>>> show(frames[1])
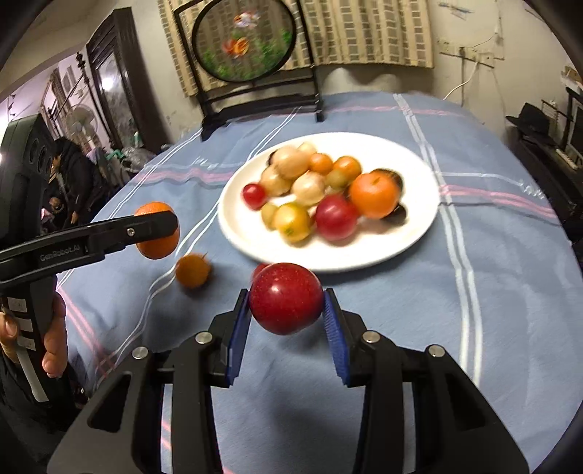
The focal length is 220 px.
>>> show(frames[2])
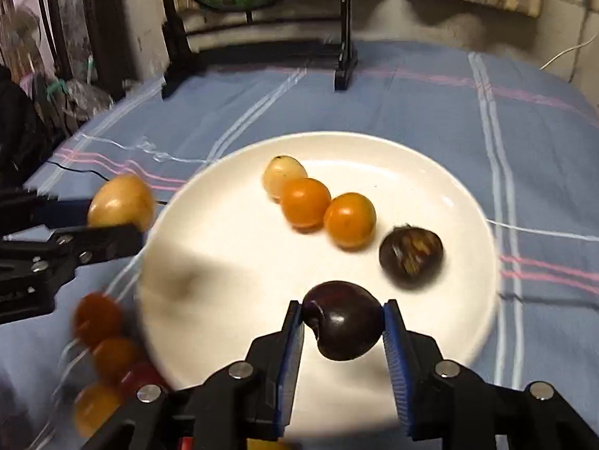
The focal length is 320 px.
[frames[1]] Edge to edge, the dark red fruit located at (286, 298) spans 3.9 centimetres.
